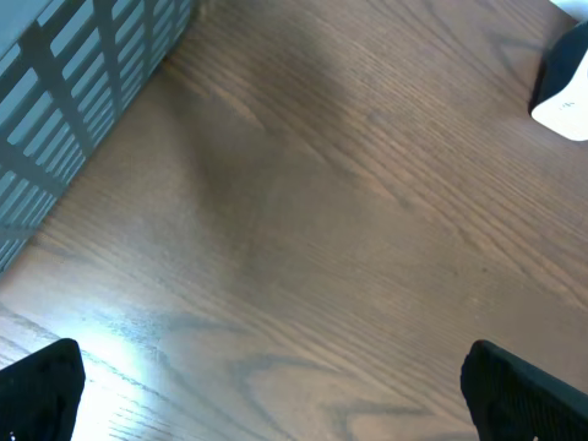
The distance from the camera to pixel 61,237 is 32.7 cm.
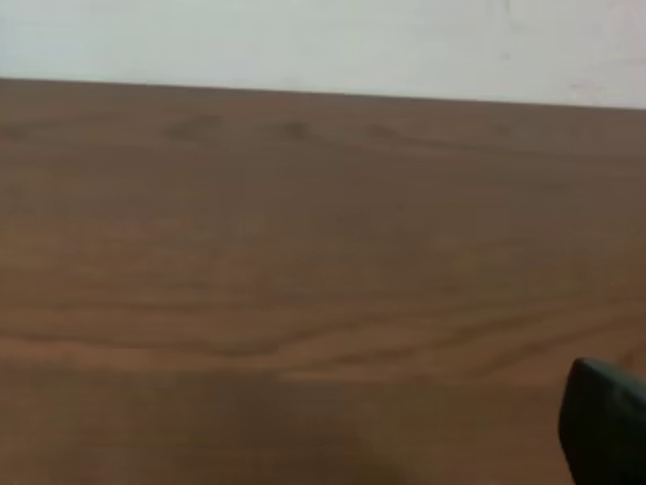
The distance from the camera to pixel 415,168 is 52.4 cm.
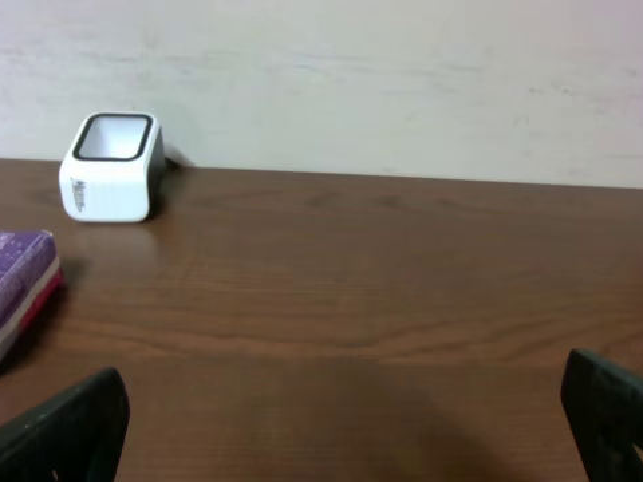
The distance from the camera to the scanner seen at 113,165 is 44.9 cm.
